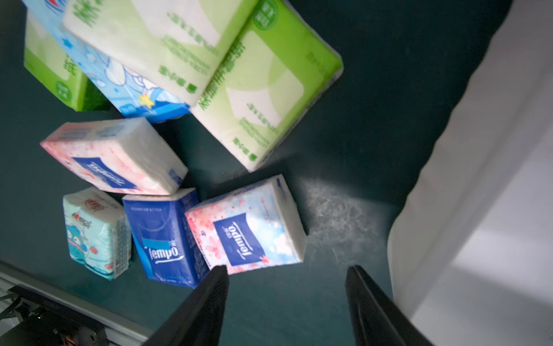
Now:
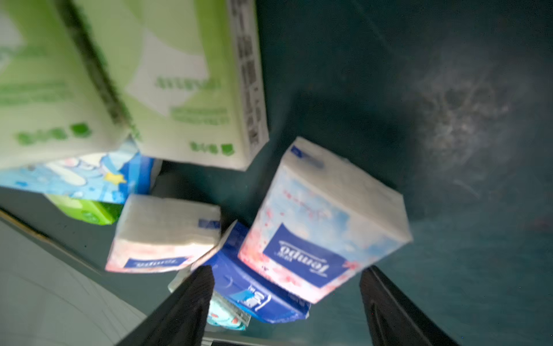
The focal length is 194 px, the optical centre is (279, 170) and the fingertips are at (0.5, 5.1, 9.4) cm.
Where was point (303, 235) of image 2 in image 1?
[252, 227]
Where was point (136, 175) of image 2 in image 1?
[163, 111]
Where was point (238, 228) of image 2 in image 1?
[192, 194]
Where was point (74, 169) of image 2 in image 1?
[127, 75]
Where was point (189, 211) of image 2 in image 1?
[169, 158]
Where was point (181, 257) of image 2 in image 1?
[133, 185]
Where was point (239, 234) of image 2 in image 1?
[192, 199]
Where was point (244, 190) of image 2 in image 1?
[218, 174]
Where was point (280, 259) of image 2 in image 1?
[222, 233]
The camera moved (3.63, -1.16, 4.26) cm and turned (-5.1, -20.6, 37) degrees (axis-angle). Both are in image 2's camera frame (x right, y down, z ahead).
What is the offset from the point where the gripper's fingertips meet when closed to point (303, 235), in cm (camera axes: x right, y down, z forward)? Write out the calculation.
Same point in image 1: (252, 227)
Lens distortion: small
With the camera's turn undone = (252, 227) rotated by (5.1, 20.6, -37) degrees = (353, 194)
Shift in x = 353 − 303 = 50 px
Pixels from centre = 353 − 279 = 74 px
Depth = (focal length × move right − pixels from centre × move ahead) ÷ shift = (194 × 3.63 − 74 × 4.26) ÷ 50 = (704.22 − 315.24) ÷ 50 = 388.98 ÷ 50 = 7.8 cm
Right of the camera ≈ 1.0 cm
Down from the camera ≈ 2.4 cm
Offset = (right, down, depth) − fingertips = (1.0, 2.4, 7.8) − (0.5, 5.1, 9.4) = (0.5, -2.7, -1.6) cm
Would the fingertips close on that exact spot? no
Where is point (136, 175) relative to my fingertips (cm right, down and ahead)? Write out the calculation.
Same point in image 1: (163, 111)
Lens distortion: small
With the camera's turn undone = (163, 111) rotated by (5.1, 20.6, -37) degrees = (224, 155)
Shift in x = 224 − 136 = 88 px
Pixels from centre = 224 − 279 = -55 px
Depth = (focal length × move right − pixels from centre × move ahead) ÷ shift = (194 × 3.63 − (-55) × 4.26) ÷ 88 = (704.22 − (-234.3)) ÷ 88 = 938.52 ÷ 88 = 10.7 cm
Right of the camera = (x − centre x) × depth ÷ focal length = (136 − 279) × 10.7 ÷ 194 = -7.9 cm
Down from the camera = (y − centre y) × depth ÷ focal length = (175 − 170) × 10.7 ÷ 194 = 0.3 cm
Offset = (right, down, depth) − fingertips = (-7.9, 0.3, 10.7) − (0.5, 5.1, 9.4) = (-8.4, -4.8, 1.3) cm
Would the fingertips close on that exact spot? no
